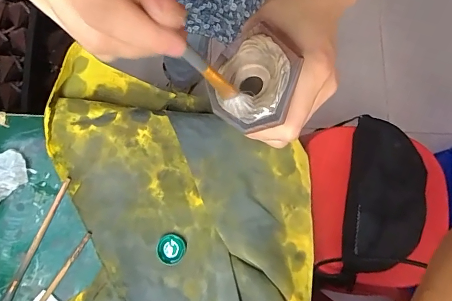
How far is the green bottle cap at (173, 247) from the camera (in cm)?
42.8
